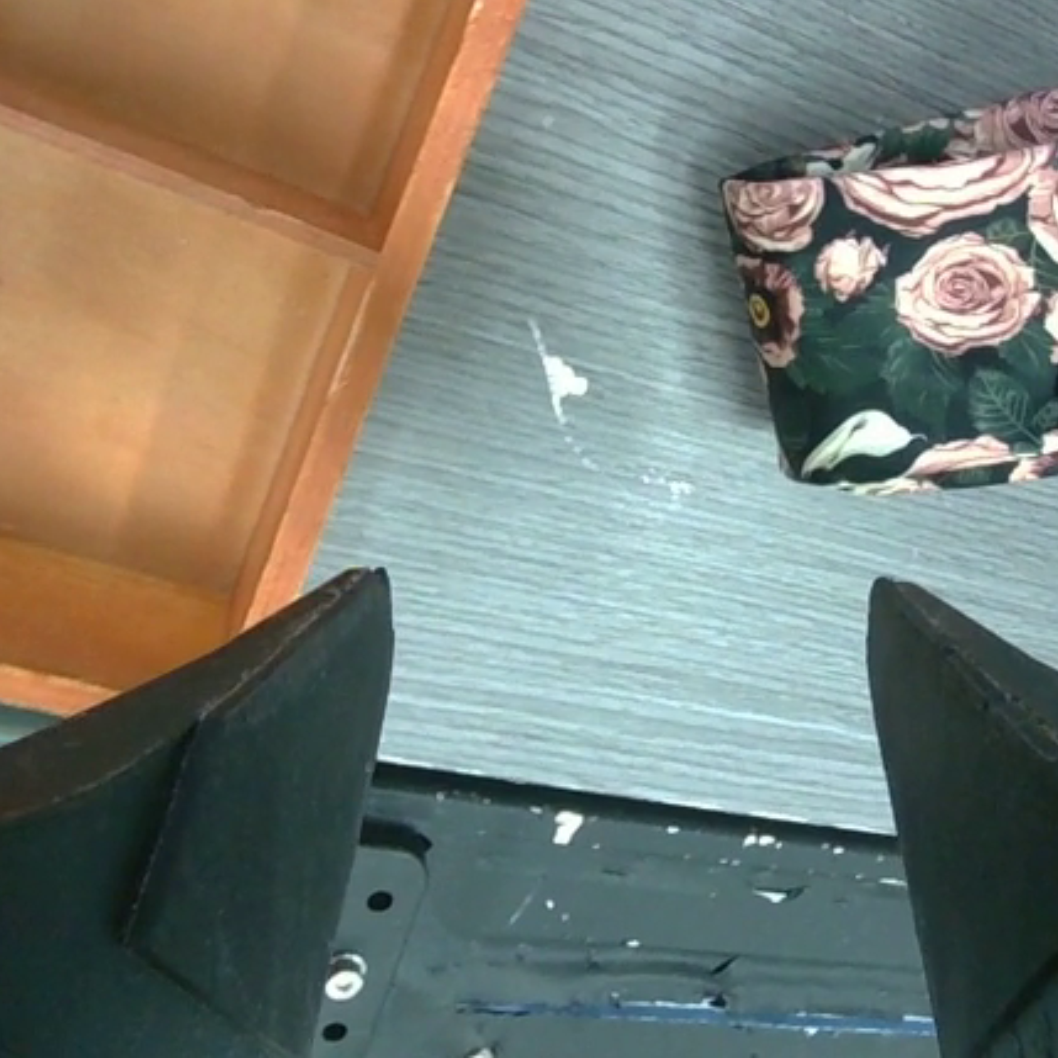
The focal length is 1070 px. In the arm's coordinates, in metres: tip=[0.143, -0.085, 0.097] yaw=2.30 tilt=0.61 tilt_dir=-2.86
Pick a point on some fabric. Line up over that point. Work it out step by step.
Fabric: pixel (987, 233)
Spot straight below the gripper: (513, 427)
Offset right in the image ~ 0.088 m
Offset up in the image ~ 0.042 m
Image right, in the arm's axes = (cos(yaw), sin(yaw)) = (cos(2.30), sin(2.30)) = (-0.666, 0.746)
Image up, in the arm's axes = (-sin(yaw), cos(yaw)) = (-0.746, -0.666)
Move = offset right * image right + offset up * image up = 0.088 * (-0.666, 0.746) + 0.042 * (-0.746, -0.666) = (-0.090, 0.038) m
Goal = tip + move = (0.143, -0.085) + (-0.090, 0.038) = (0.053, -0.047) m
Length of the move = sqrt((-0.090)**2 + 0.038**2) = 0.098 m
Lined up before the move (within 0.02 m)? 0.098 >= 0.02, so no
